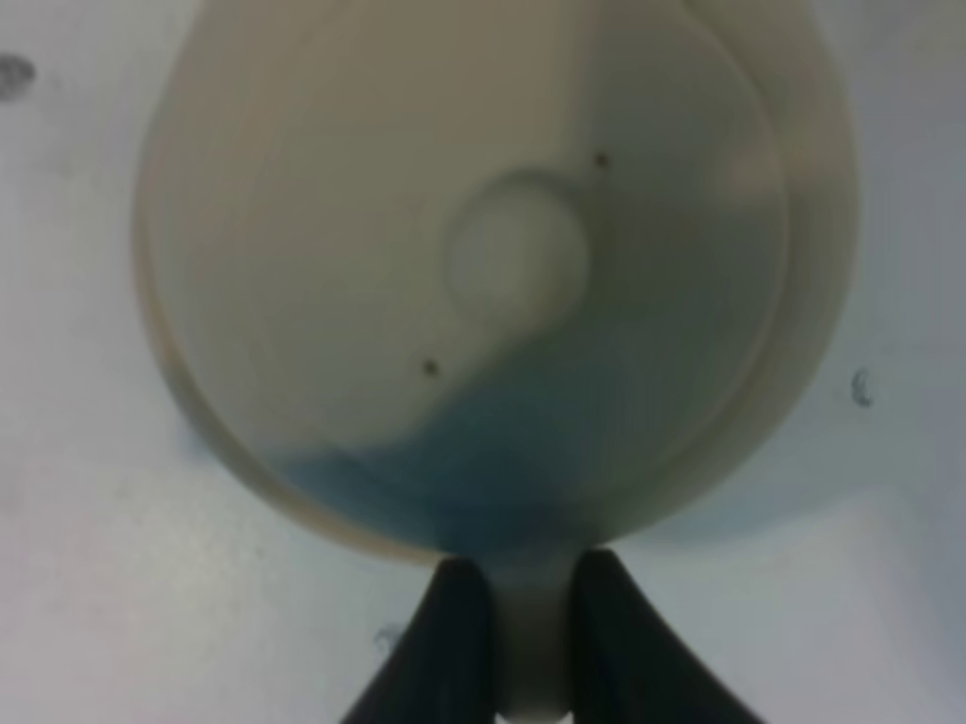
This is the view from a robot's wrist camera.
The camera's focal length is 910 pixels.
i wonder if the lid knob at <516, 257> is wider than 0.01 meters
Yes or no?
yes
